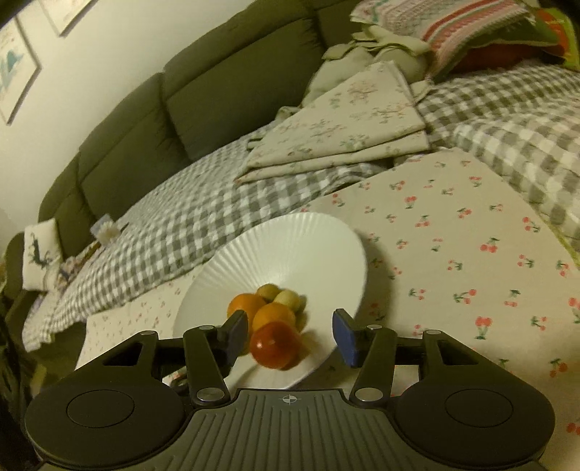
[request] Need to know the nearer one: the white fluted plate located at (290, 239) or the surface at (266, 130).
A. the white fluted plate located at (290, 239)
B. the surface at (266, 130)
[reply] A
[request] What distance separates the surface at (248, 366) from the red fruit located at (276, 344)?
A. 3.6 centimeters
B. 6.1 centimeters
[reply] B
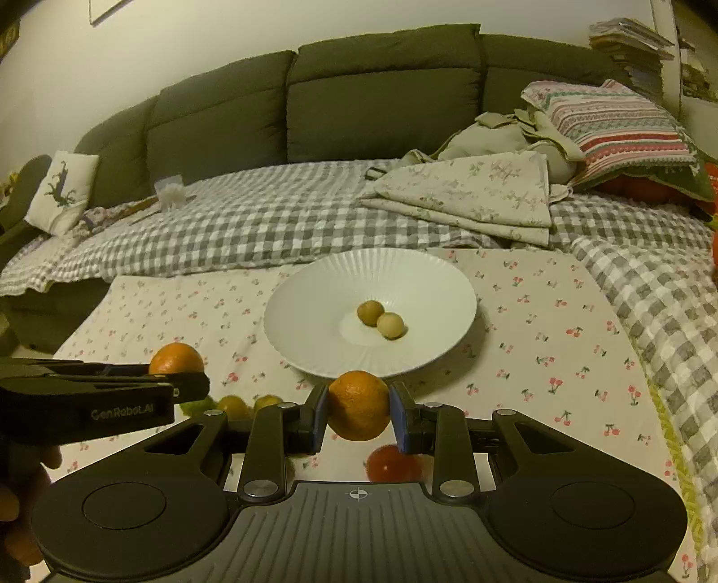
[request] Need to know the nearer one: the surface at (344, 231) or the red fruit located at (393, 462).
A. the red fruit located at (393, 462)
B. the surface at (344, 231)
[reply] A
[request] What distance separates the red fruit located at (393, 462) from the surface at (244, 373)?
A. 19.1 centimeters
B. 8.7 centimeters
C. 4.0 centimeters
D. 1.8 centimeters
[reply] A
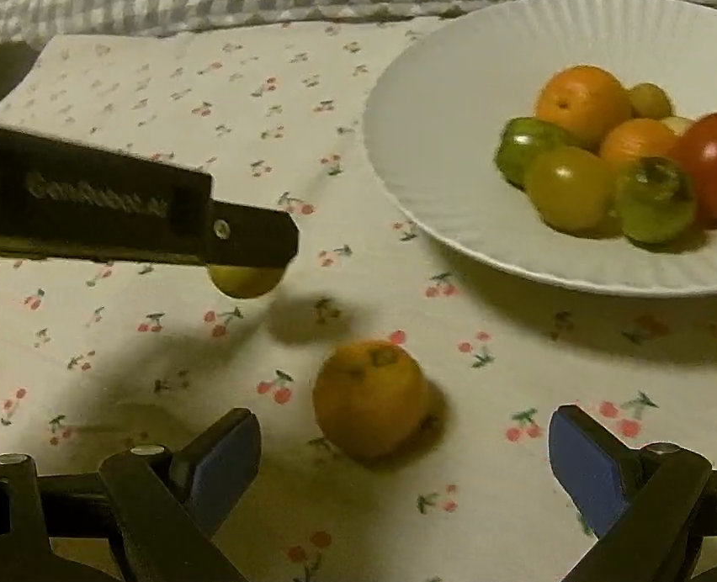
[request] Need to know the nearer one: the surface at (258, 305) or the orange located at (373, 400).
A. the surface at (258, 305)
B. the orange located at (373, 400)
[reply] B
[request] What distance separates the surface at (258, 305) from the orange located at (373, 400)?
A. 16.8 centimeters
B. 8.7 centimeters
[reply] B
